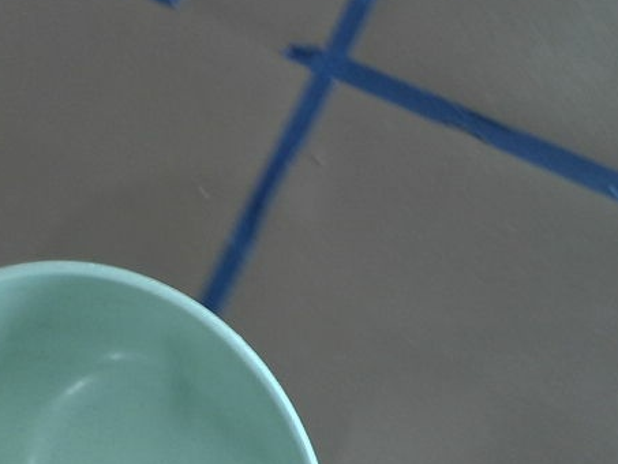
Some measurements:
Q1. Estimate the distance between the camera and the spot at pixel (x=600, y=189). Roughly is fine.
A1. About 232 millimeters.

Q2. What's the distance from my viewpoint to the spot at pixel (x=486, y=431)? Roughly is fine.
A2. The camera is 224 millimeters from the spot at pixel (x=486, y=431).

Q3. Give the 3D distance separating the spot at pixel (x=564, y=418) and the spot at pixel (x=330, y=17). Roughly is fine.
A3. Just about 170 millimeters.

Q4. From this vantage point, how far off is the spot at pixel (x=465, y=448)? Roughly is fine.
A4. I'd estimate 224 millimeters.

